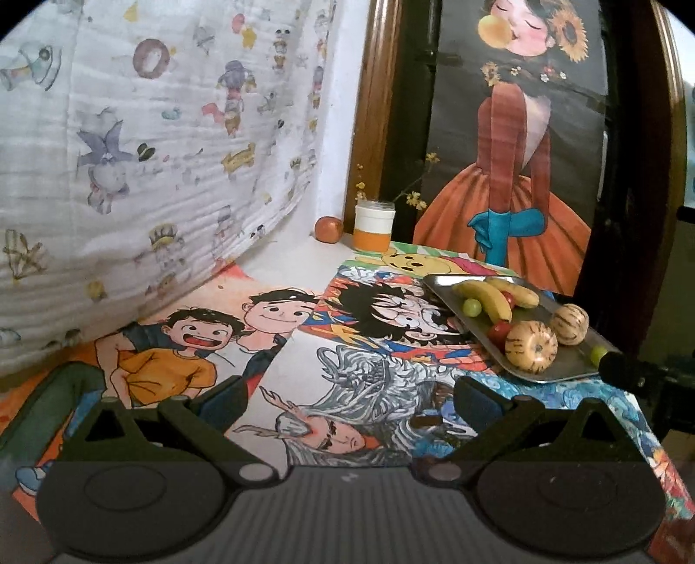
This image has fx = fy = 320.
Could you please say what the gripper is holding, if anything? Nothing, it's empty.
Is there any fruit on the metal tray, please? Yes, there are several pieces of fruit on the metal tray, including bananas.
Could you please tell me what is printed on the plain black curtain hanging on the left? The cloth hanging on the left is actually white, with small cartoon-like figures printed on it.
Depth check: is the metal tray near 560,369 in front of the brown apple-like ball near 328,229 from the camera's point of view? Yes
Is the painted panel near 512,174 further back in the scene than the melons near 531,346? Yes
